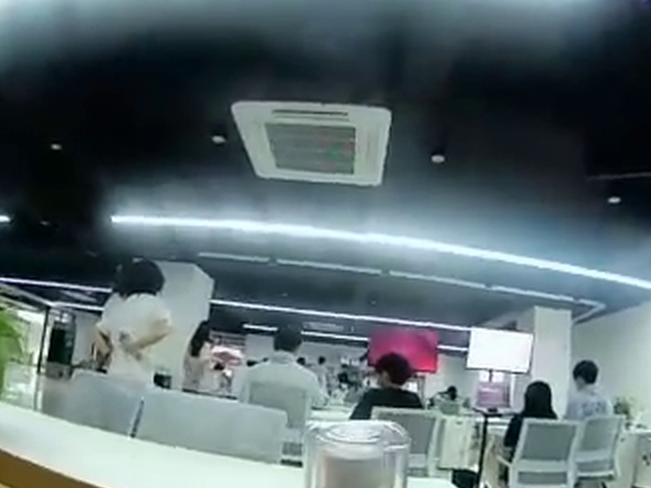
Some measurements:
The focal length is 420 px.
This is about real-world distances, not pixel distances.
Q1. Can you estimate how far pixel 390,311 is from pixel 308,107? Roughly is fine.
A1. 2.8 metres

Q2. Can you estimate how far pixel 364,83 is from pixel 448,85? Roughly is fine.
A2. 0.5 metres

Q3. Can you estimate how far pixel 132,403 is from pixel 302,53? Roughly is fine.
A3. 2.0 metres

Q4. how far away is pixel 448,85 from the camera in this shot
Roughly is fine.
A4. 2.3 metres

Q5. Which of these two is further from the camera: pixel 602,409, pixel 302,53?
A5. Pixel 602,409

